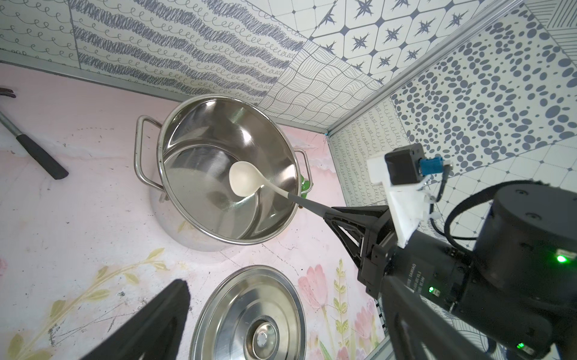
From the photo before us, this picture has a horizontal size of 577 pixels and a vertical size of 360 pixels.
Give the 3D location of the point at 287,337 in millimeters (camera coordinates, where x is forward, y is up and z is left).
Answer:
(451, -340, -7)

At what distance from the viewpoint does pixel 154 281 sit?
0.358m

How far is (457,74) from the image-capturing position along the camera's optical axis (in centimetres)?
58.8

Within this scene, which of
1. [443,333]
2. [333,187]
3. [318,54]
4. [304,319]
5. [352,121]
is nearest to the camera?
[443,333]

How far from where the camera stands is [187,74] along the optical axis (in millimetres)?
489

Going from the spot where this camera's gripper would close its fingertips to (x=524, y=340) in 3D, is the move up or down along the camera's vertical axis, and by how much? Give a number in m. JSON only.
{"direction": "down", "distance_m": 0.064}

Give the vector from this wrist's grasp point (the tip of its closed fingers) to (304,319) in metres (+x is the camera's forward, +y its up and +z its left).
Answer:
(0.404, -0.285, -0.048)

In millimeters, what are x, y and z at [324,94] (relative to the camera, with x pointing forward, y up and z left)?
(685, 258, -135)

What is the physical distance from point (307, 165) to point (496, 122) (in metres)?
0.513

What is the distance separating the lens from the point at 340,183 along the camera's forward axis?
2.701 ft

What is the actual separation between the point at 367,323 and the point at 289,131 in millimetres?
636

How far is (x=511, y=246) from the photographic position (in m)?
0.137

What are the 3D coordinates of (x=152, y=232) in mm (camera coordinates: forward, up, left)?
(381, -102, 249)

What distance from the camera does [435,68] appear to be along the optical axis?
631 mm

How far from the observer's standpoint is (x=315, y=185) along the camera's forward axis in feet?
2.340

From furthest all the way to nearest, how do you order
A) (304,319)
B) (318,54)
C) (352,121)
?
(352,121) → (318,54) → (304,319)

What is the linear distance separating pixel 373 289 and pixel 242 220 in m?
0.344

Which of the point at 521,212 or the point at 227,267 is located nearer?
the point at 521,212

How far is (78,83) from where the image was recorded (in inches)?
15.56

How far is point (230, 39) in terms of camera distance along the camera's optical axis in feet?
1.436

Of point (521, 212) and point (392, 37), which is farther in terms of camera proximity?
point (392, 37)

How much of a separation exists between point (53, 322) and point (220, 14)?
53.3cm

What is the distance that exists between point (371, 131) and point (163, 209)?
0.733 m

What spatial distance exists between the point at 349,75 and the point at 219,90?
0.400 m

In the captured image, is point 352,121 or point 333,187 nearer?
point 333,187

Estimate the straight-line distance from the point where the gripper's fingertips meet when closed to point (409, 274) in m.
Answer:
0.171

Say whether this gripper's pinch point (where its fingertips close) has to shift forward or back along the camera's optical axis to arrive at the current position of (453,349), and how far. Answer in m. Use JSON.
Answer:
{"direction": "back", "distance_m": 0.037}
